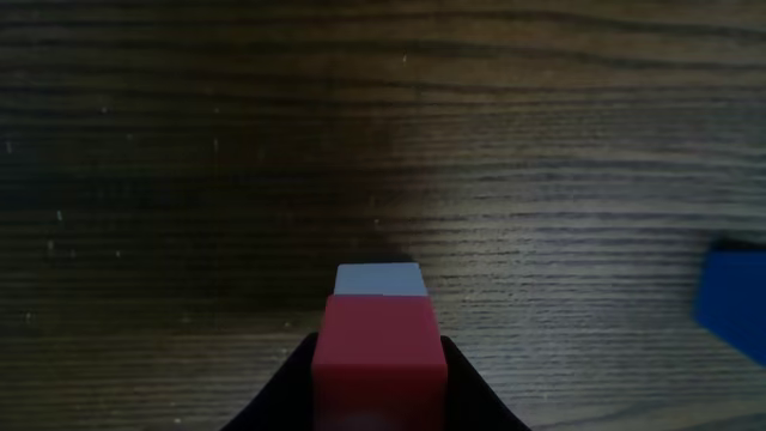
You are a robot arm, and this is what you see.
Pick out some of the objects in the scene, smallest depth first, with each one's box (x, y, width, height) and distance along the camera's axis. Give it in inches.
- white block: [334, 262, 93, 34]; 4.3 in
- blue block: [695, 250, 71, 116]; 4.7 in

